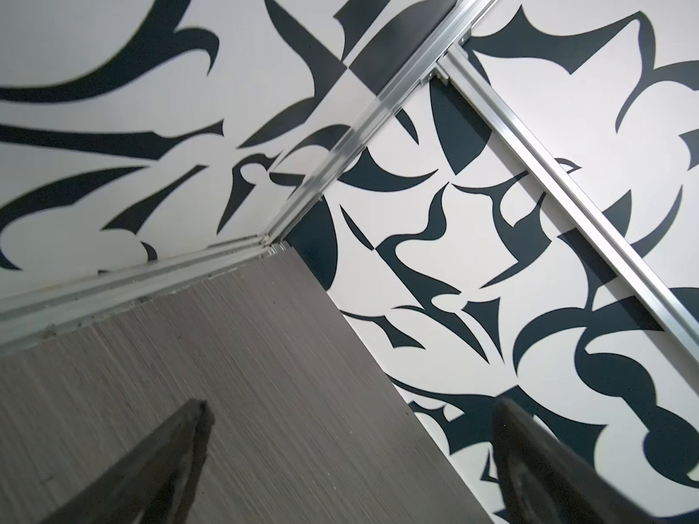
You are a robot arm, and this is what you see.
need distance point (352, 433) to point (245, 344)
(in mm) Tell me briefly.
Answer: Looks like 192 millimetres.
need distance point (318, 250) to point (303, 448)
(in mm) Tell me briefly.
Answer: Looks like 333 millimetres.
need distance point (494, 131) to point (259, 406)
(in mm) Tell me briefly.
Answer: Looks like 488 millimetres.
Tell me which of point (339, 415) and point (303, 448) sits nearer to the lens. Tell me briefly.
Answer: Closer: point (303, 448)
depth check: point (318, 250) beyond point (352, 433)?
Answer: yep
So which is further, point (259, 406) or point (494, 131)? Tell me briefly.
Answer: Point (494, 131), I'd say.
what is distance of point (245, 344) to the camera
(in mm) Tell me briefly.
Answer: About 372 millimetres from the camera.
